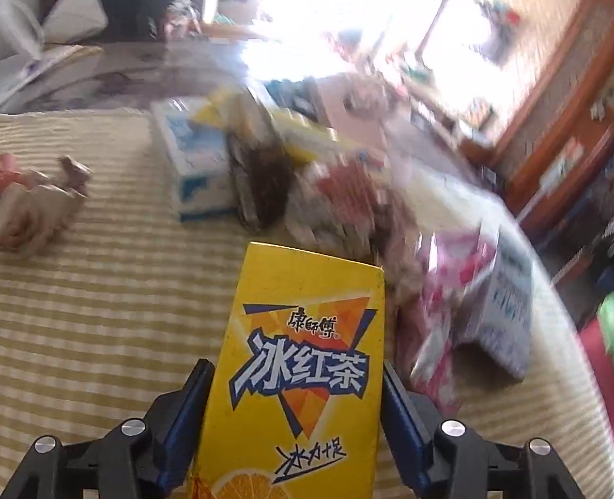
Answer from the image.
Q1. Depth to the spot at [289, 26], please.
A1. 4126 mm

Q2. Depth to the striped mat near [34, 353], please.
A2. 104 mm

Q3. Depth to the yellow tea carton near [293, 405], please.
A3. 85 mm

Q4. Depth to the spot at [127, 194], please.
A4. 190 mm

